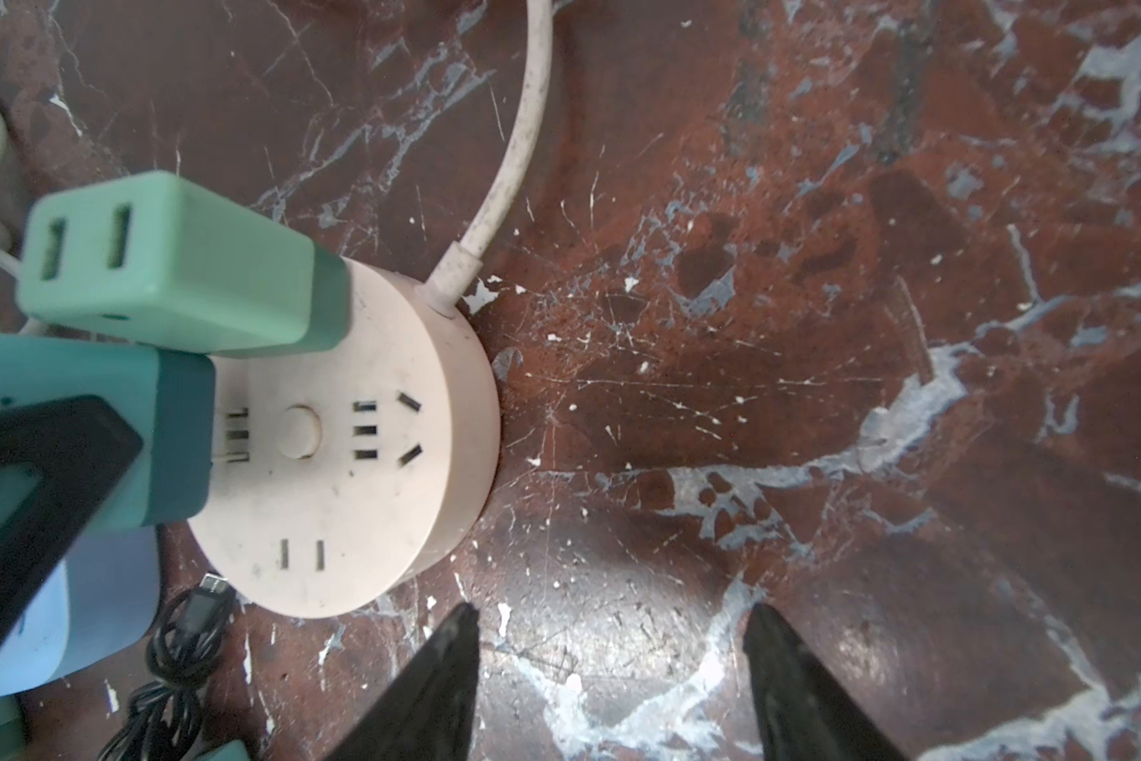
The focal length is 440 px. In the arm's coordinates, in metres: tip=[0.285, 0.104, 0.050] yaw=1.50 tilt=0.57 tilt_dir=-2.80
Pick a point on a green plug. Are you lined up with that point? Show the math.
Green plug: pixel (180, 268)
Spot straight below the gripper: (636, 554)
Error right in the picture ≈ -0.074 m
Error up in the picture ≈ 0.069 m
Picture right, in the arm's axes = (cos(yaw), sin(yaw)) = (cos(1.50), sin(1.50)) = (0.071, 0.997)
Picture up, in the arm's axes = (-sin(yaw), cos(yaw)) = (-0.997, 0.071)
Move = error right × picture right + error up × picture up = -0.074 × (0.071, 0.997) + 0.069 × (-0.997, 0.071) = (-0.074, -0.069) m
New position = tip + move = (0.285, 0.104) + (-0.074, -0.069) = (0.211, 0.035) m
Length of the move = √((-0.074)² + (-0.069)²) = 0.101 m
Lined up (within 0.02 m)? 0.101 ≥ 0.02, so no
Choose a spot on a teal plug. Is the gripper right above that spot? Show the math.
Teal plug: pixel (167, 438)
Spot straight below the gripper: (636, 554)
Error right in the picture ≈ -0.107 m
Error up in the picture ≈ 0.037 m
Picture right, in the arm's axes = (cos(yaw), sin(yaw)) = (cos(1.50), sin(1.50)) = (0.071, 0.997)
Picture up, in the arm's axes = (-sin(yaw), cos(yaw)) = (-0.997, 0.071)
Move = error right × picture right + error up × picture up = -0.107 × (0.071, 0.997) + 0.037 × (-0.997, 0.071) = (-0.044, -0.104) m
New position = tip + move = (0.285, 0.104) + (-0.044, -0.104) = (0.241, 0.000) m
Length of the move = √((-0.044)² + (-0.104)²) = 0.113 m
Lined up (within 0.02 m)? 0.113 ≥ 0.02, so no
